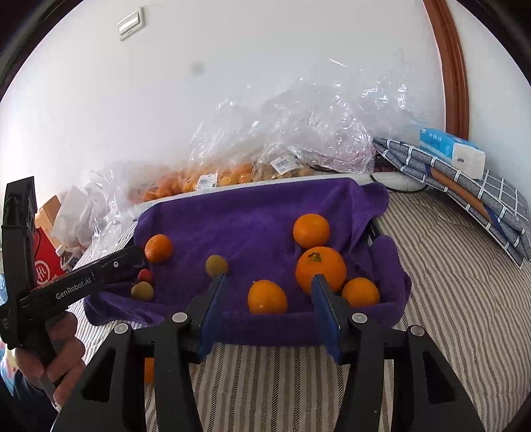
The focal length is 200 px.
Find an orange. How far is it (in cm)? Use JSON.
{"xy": [266, 297], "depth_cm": 15.2}
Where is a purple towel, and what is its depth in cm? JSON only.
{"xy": [246, 225], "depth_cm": 27.6}
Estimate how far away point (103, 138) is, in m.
0.420
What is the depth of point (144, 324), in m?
0.176
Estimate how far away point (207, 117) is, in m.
0.399
